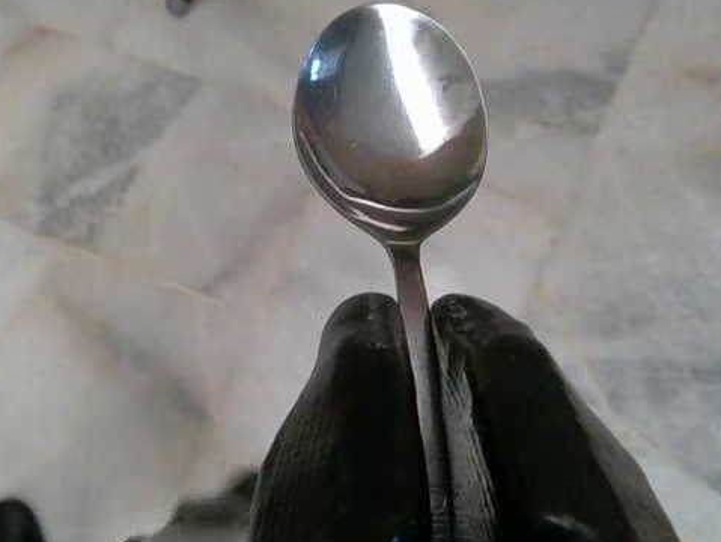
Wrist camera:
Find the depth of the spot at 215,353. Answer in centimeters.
66.7 cm
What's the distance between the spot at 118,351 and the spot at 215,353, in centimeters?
11.2 cm
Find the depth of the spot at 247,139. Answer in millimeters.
732 mm
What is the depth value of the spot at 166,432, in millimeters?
644 mm
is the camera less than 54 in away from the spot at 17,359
Yes
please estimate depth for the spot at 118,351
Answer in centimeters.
66.5 cm
